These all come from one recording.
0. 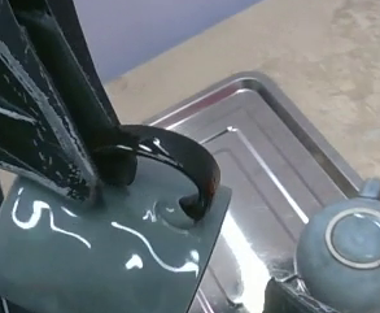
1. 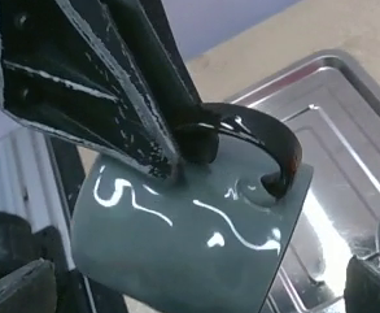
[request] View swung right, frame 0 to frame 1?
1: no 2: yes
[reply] 1
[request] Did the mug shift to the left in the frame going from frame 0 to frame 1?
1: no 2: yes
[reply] 1
